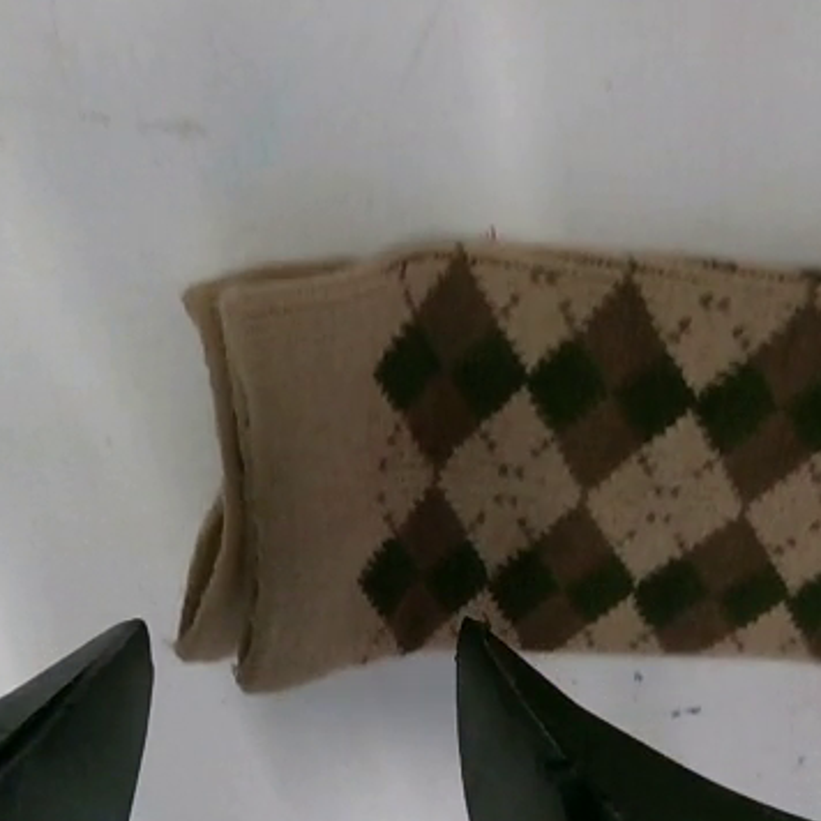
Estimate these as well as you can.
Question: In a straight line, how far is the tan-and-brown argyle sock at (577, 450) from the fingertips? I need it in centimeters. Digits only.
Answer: 5.5

